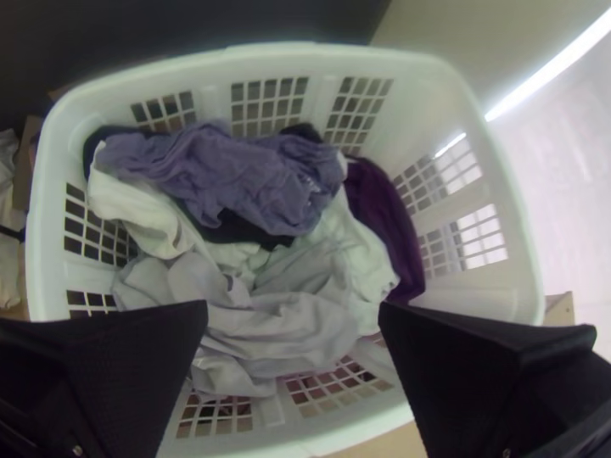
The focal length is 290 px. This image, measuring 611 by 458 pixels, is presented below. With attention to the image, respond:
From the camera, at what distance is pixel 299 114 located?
419 mm

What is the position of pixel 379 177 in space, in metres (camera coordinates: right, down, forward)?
(0.142, -0.098, 0.540)

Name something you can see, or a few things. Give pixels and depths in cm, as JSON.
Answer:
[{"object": "laundry basket", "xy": [464, 110], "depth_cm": 36.1}, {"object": "purple-blue cloth", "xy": [235, 174], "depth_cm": 35.7}]

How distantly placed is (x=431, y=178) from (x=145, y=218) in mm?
429

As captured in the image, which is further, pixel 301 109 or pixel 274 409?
pixel 301 109

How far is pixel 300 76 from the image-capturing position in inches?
13.59

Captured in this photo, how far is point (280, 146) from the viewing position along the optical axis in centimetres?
42.6

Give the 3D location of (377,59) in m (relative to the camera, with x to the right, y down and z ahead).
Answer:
(0.099, -0.229, 0.342)

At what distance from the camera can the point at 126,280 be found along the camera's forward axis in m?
0.315

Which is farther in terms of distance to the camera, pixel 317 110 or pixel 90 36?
pixel 90 36

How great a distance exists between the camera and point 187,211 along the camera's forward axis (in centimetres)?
34.2

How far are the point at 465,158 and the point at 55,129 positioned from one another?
0.542 m

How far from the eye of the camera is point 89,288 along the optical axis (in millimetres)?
258

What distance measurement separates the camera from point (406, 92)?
398mm

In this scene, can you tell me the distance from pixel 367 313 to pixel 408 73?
35.5 cm

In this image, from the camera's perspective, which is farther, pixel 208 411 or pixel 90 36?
pixel 90 36

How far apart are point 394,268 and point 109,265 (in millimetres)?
438

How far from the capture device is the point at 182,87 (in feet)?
0.984
